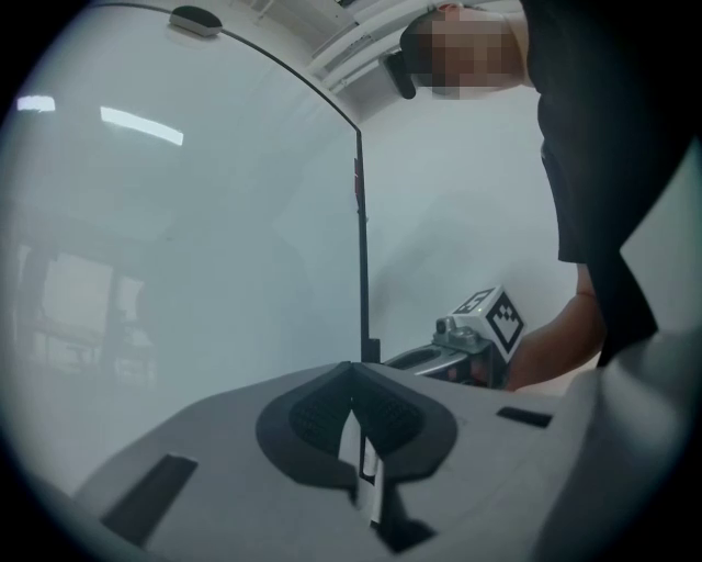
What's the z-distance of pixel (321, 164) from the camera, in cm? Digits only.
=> 25.7
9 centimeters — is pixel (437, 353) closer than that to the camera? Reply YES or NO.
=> NO.
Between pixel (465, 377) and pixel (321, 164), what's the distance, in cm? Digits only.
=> 37.5
